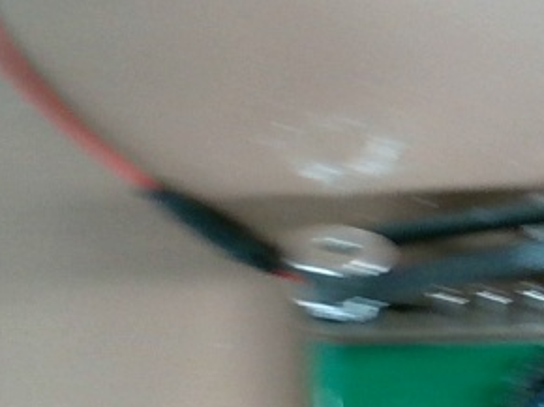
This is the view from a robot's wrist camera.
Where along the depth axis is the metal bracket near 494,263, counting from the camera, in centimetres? 22.4
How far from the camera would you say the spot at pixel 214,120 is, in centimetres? 26.8
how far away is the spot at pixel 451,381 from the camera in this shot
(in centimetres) 23.0
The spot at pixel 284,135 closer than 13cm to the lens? no
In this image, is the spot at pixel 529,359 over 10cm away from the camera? yes
